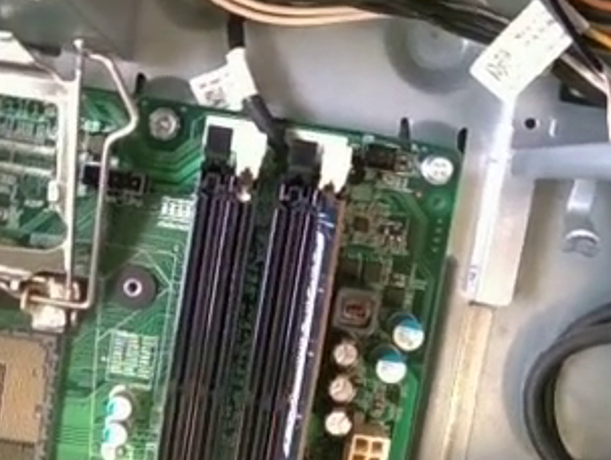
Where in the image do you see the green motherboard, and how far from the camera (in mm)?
(9, 270), 199 mm

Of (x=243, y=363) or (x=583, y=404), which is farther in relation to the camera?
(x=583, y=404)

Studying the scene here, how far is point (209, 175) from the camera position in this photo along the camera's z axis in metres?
0.196

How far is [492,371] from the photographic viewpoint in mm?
233

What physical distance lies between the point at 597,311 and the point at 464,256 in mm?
42

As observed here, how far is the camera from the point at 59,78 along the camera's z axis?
18.0 cm

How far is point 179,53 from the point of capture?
21.5 cm

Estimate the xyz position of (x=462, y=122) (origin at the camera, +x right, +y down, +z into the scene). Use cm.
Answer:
(4.3, -2.9, 22.3)

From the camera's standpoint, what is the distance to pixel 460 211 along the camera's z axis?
0.733 ft

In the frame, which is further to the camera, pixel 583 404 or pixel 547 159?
pixel 583 404

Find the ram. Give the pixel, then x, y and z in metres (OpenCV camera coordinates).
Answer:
(296, 339), at (-0.003, 0.028, 0.208)

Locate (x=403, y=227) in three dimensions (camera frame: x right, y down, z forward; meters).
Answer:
(0.026, 0.000, 0.214)

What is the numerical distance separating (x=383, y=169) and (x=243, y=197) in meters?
0.037

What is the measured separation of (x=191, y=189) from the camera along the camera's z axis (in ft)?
0.683

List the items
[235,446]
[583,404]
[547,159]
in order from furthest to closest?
[583,404] > [235,446] > [547,159]

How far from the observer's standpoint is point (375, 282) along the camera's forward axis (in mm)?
214

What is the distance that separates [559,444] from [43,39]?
0.174 m

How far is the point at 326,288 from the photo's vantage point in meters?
0.186

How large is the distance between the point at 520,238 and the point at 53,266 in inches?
4.89
